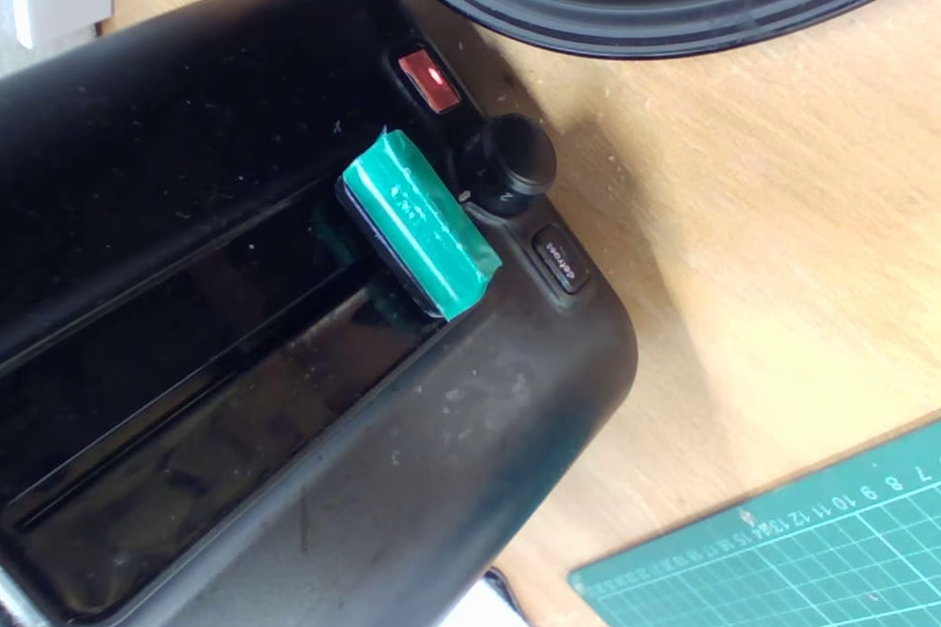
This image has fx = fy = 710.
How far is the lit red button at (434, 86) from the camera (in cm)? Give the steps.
Actual size: about 2.0 cm
Opposite edges: (409, 53), (451, 108)
Size in the image = sqrt((451 - 409)^2 + (108 - 53)^2) = 69 px
Depth = focal length * actual size / size in the image = 710 * 2.0 / 69 = 20.6 cm
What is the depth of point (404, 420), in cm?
18.6
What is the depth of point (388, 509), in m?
0.180
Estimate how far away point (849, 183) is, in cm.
18.5
